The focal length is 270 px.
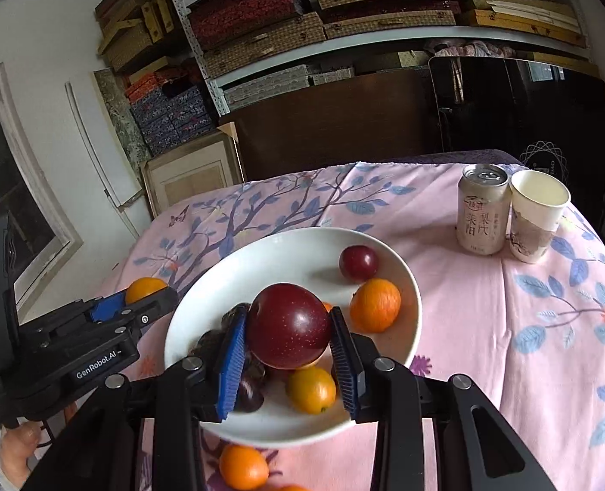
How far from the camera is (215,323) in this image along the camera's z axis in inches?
11.39

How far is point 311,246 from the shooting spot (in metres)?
0.33

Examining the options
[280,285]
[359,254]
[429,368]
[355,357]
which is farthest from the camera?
[359,254]

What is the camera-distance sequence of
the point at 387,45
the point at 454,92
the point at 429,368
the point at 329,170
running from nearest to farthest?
the point at 429,368
the point at 329,170
the point at 454,92
the point at 387,45

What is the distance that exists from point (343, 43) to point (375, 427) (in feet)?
3.72

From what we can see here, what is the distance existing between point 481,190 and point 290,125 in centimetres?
97.4

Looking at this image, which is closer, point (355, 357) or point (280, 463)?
point (355, 357)

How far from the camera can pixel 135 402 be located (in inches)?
2.34

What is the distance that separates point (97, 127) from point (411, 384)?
1.63 meters

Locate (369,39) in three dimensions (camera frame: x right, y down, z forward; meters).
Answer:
(0.270, -0.794, 0.776)

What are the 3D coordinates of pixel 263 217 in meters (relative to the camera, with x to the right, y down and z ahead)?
(-0.069, -0.050, 0.465)

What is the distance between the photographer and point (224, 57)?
35.51 inches

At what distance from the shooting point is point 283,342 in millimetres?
102

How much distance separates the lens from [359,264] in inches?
10.22

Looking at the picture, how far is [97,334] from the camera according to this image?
0.11 metres

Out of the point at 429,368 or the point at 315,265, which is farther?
the point at 315,265

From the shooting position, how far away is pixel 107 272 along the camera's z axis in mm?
1131

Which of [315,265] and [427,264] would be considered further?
[315,265]

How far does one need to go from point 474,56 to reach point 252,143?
3.314 feet

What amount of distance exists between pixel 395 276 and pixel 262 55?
1.06m

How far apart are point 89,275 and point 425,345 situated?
1.44m

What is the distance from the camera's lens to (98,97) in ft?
3.18

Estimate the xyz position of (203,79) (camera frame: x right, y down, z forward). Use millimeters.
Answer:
(-447, -775, 995)
